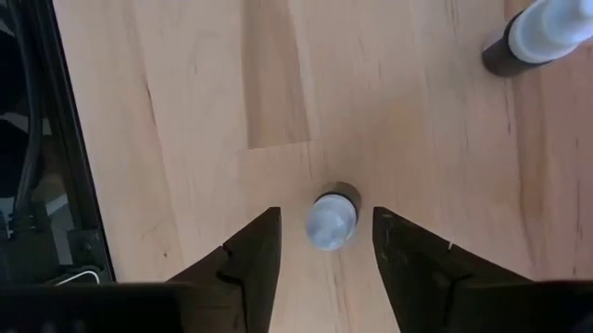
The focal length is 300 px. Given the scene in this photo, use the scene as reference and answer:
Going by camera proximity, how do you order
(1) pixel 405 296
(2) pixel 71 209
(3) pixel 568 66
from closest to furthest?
(1) pixel 405 296 < (3) pixel 568 66 < (2) pixel 71 209

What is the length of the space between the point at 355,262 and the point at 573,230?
8.8 cm

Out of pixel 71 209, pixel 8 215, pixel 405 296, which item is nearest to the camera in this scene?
pixel 405 296

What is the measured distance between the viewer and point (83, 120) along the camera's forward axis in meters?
0.170

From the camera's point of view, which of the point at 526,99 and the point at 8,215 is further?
the point at 8,215

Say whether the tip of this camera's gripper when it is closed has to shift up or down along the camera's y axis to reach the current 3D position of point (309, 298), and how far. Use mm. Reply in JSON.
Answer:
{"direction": "down", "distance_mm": 47}

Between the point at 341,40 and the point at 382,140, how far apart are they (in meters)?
0.047

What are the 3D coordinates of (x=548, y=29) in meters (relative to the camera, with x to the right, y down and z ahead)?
(0.066, -0.037, 0.080)

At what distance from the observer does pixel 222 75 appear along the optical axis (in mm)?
147

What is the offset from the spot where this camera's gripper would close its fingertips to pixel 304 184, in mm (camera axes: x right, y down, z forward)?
(-9, -11, 35)

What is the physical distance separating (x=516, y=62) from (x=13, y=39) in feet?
0.807

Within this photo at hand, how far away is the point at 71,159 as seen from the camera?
172 mm

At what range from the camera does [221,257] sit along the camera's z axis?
0.225 ft

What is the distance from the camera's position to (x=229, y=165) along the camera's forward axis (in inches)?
6.00

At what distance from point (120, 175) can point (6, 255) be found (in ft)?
0.197

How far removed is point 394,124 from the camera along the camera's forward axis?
13.0cm

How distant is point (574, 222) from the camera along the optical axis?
118 millimetres

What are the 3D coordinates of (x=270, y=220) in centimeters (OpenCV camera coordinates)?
(-0.9, 1.6, 9.3)

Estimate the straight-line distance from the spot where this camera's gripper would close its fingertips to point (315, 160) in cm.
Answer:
3.9

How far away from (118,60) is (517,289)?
0.626ft

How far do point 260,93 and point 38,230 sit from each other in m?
0.139

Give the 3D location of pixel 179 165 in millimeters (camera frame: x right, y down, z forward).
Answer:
(-64, -2, 159)

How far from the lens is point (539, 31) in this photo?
82 millimetres

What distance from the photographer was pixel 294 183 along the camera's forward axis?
0.145 metres

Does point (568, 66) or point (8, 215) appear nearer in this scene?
point (568, 66)

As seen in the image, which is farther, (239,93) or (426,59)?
(239,93)

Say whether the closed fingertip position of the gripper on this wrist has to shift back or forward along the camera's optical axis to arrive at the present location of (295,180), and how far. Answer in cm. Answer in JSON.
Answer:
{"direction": "forward", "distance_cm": 3.5}
